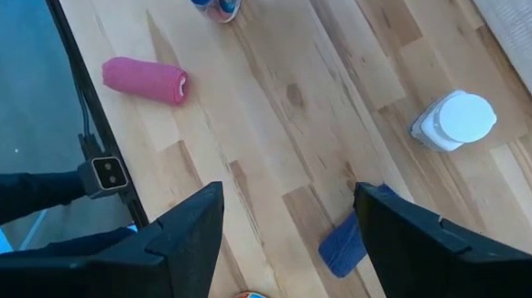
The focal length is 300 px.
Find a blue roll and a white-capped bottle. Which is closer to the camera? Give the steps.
Blue roll: at (342, 245), depth ≈ 30.6 cm
White-capped bottle: at (455, 122), depth ≈ 23.9 cm
Comparison: 23.9 < 30.6
Closer: white-capped bottle
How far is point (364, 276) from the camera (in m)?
0.332
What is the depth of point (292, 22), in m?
0.355
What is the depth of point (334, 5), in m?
0.343
